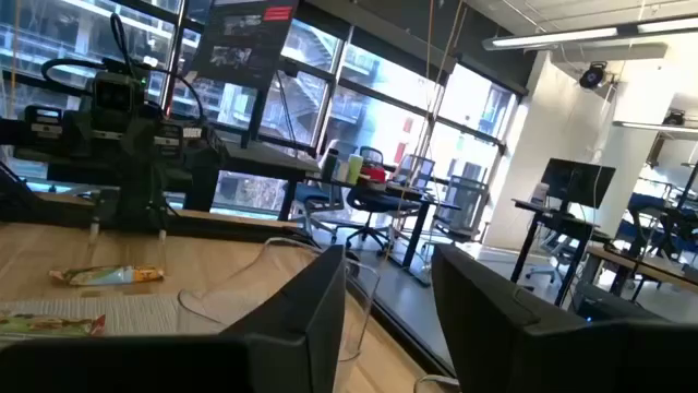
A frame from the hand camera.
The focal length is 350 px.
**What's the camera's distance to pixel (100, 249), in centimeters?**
54.8 cm

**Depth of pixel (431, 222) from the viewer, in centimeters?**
401.7 cm

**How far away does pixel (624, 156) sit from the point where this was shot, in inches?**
168.9 in

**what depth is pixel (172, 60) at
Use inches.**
113.9 in

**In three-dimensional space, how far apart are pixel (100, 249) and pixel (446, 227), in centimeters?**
395.1 cm

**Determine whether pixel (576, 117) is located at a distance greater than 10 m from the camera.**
no

